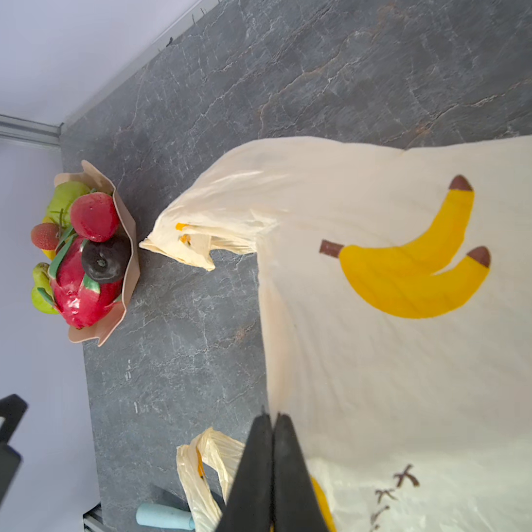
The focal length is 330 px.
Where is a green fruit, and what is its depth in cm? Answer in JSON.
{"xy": [59, 208], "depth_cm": 45.7}
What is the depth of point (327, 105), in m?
0.306
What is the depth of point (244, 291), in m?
0.377
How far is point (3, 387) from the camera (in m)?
0.579
